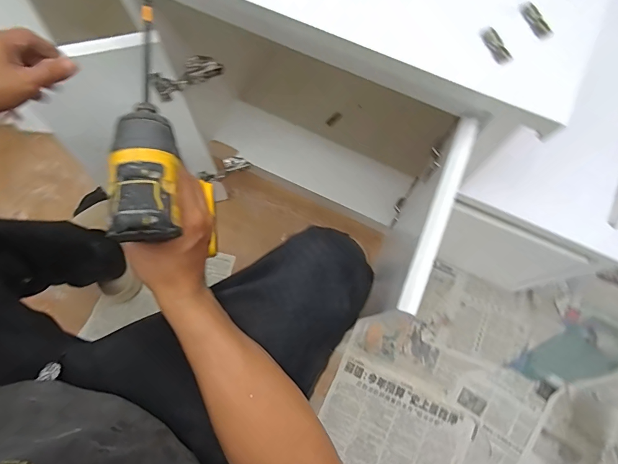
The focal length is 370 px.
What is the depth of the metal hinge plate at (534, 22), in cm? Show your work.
Edges: (523, 3), (547, 37)
Real span ~ 4.7 cm
Apparent span = sqrt((547 - 523)**2 + (37 - 3)**2) = 42 px
Depth = focal length * real span / apparent span = 370 * 4.7 / 42 = 41.4 cm
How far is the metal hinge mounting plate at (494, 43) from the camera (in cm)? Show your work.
Edges: (484, 28), (506, 63)
Real span ~ 4.6 cm
Apparent span = sqrt((506 - 484)**2 + (63 - 28)**2) = 41 px
Depth = focal length * real span / apparent span = 370 * 4.6 / 41 = 41.5 cm
